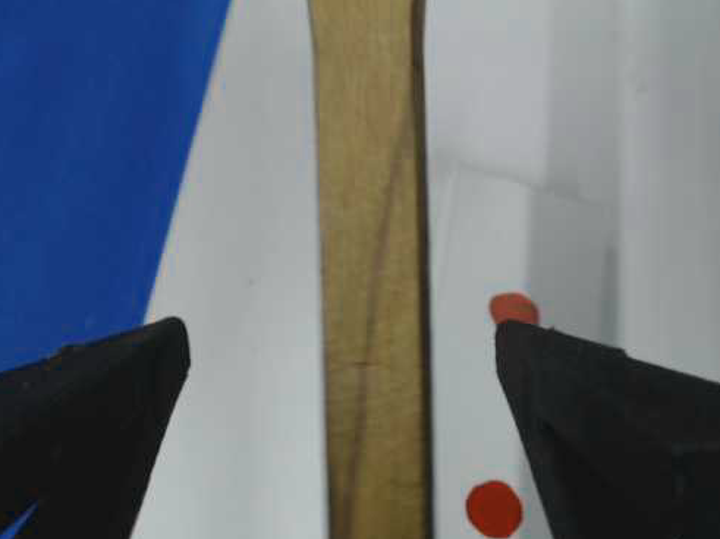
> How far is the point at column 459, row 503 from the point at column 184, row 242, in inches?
~4.6 inches
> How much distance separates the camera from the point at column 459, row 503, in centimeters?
~27.2 centimeters
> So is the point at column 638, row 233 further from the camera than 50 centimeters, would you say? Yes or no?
no
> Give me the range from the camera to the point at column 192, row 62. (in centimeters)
~33.0 centimeters
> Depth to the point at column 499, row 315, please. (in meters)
~0.298 meters
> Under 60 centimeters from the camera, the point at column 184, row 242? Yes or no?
yes
